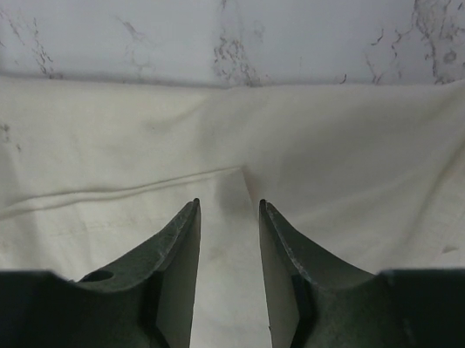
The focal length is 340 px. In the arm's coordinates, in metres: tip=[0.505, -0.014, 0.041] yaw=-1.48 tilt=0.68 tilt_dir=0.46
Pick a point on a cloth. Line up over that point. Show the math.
Cloth: at (393, 176)
Going straight down, the gripper lands at: (243, 193)
Offset right in the picture ≈ 0.069 m
Offset up in the picture ≈ 0.015 m
Picture right, in the arm's axes = (cos(yaw), sin(yaw)) = (cos(-1.48), sin(-1.48)) = (0.091, -0.996)
Picture up, in the arm's axes = (-sin(yaw), cos(yaw)) = (0.996, 0.091)
Move = offset right * picture right + offset up * picture up = 0.069 * (0.091, -0.996) + 0.015 * (0.996, 0.091) = (0.021, -0.067) m
Target = tip + move = (0.505, -0.014) + (0.021, -0.067) = (0.526, -0.081) m
Distance to move = sqrt(0.021^2 + (-0.067)^2) = 0.070 m
Lined up before the move (within 0.02 m)? 0.070 >= 0.02, so no
